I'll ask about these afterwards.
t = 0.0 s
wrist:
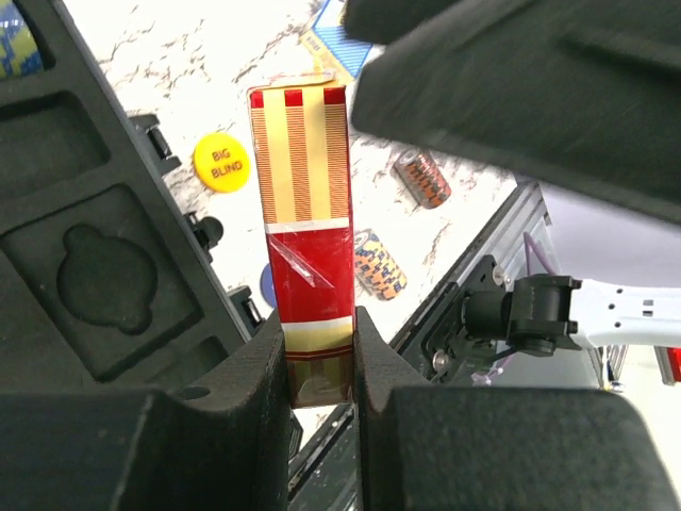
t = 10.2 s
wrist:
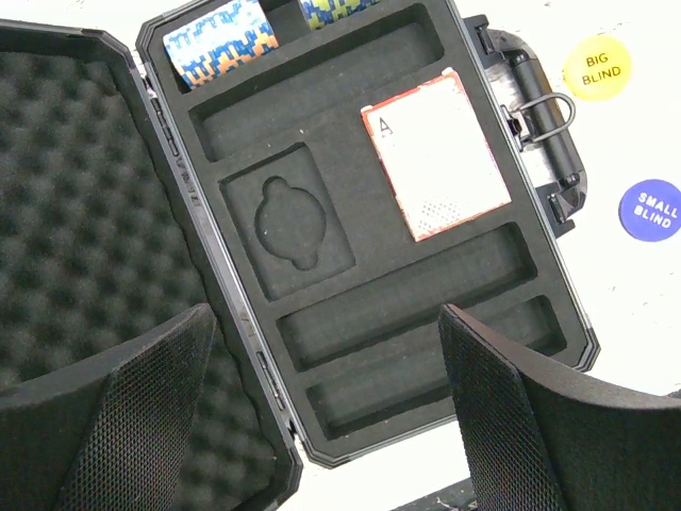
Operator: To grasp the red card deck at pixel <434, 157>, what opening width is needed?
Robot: 66mm
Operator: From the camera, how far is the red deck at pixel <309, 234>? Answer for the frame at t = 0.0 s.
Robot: 101mm
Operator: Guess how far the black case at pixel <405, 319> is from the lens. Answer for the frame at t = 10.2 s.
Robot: 296mm
